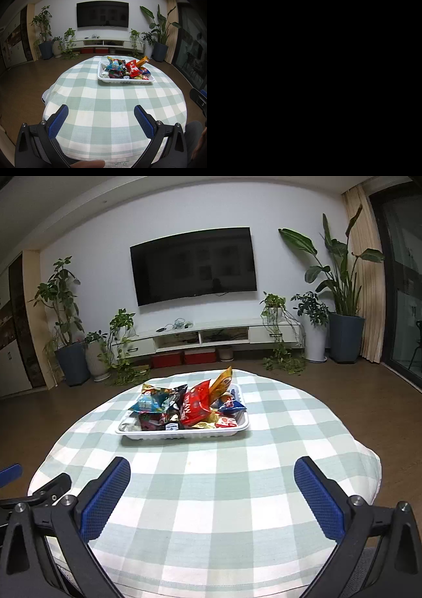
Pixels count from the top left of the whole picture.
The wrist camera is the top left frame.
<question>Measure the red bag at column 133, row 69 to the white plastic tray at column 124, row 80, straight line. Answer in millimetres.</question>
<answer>Roughly 77 millimetres</answer>
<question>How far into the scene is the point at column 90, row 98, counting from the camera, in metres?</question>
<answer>Roughly 0.274 metres</answer>
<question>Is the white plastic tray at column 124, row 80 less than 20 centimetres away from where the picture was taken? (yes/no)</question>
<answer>No</answer>
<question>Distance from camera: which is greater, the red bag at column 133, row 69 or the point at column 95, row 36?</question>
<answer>The point at column 95, row 36</answer>
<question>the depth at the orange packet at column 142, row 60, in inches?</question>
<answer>Roughly 13.9 inches</answer>
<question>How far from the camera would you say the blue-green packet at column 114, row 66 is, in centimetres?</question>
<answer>Roughly 31.8 centimetres</answer>
